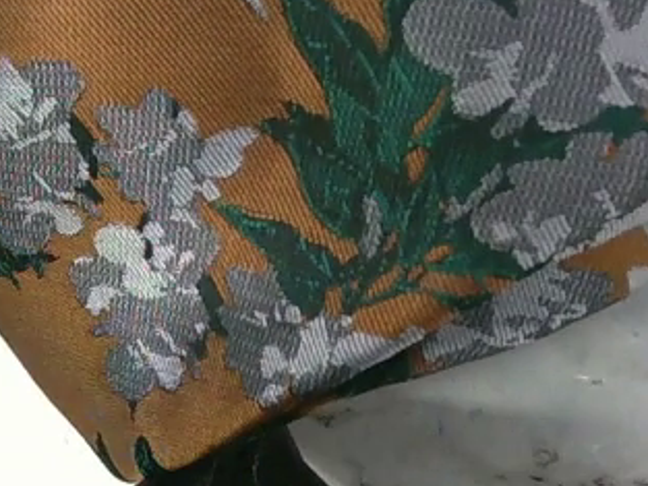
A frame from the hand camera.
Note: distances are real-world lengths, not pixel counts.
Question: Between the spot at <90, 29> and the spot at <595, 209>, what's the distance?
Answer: 0.048 m.

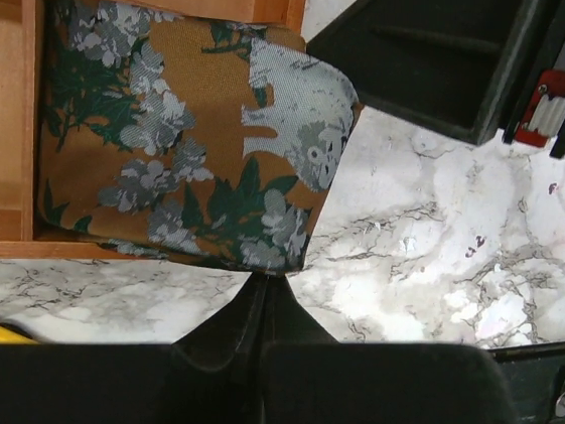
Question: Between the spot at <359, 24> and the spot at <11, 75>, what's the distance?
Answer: 0.137 m.

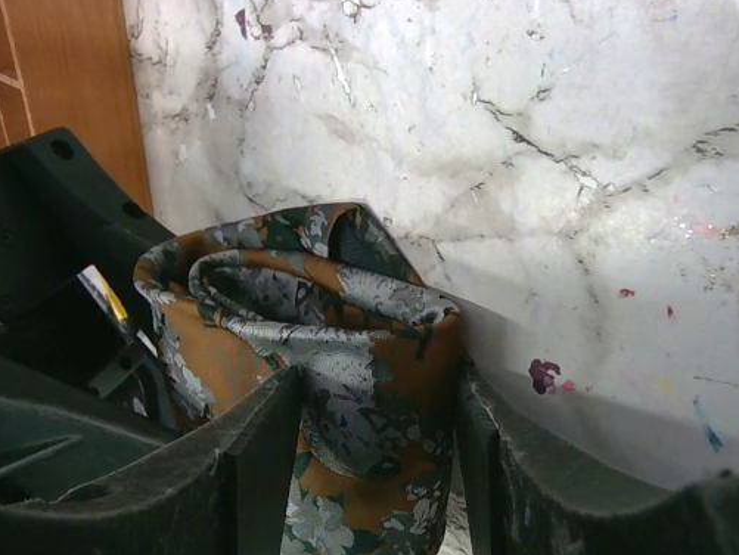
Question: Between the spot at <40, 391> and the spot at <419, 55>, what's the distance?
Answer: 0.130 m.

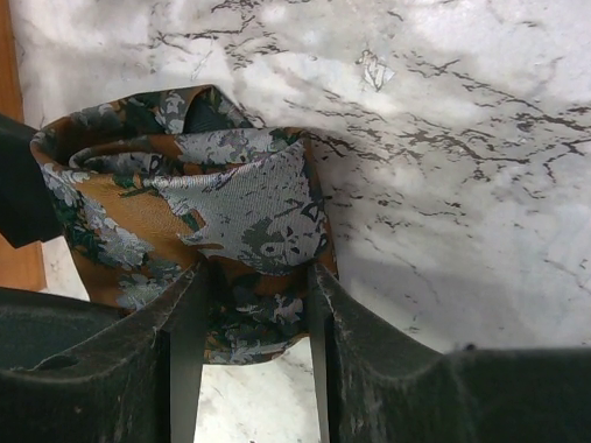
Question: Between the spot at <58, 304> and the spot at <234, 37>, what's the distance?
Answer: 0.102 m.

